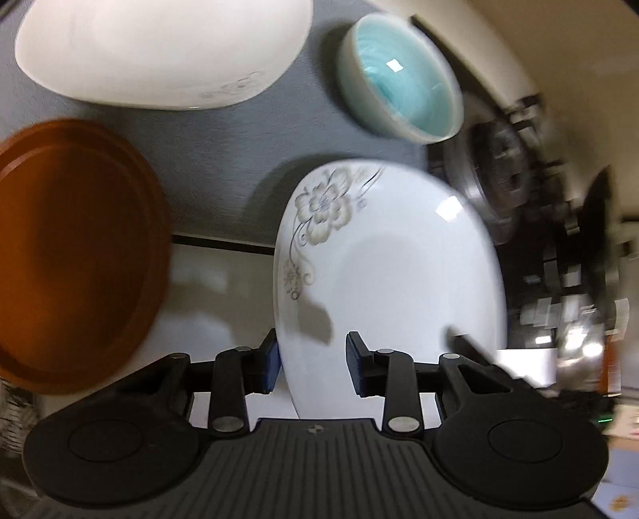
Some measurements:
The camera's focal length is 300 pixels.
Which one is more in the foreground, the round brown plate at x=76, y=248 or the glazed turquoise bowl at x=399, y=80?
(A) the round brown plate
(B) the glazed turquoise bowl
A
Which one is more in the foreground, point x=470, y=181 or point x=350, y=317?
(A) point x=350, y=317
(B) point x=470, y=181
A
Which one is more in the foreground, point x=293, y=109 or point x=460, y=475?
(A) point x=460, y=475
(B) point x=293, y=109
A
Can you tell how far point x=347, y=319 is from the camera?
(A) 4.8 in
(B) 7.6 in
B
For this image, determine the depth of point x=259, y=188.
(A) 7.7 in
(B) 12.8 in
A
Distance, the round brown plate at x=76, y=248 to the glazed turquoise bowl at x=399, y=80?
(A) 11.3 in
(B) 5.5 in
(C) 7.8 in
A
Point x=356, y=210: more than 10 in from the lens or not?
(A) Yes
(B) No
B
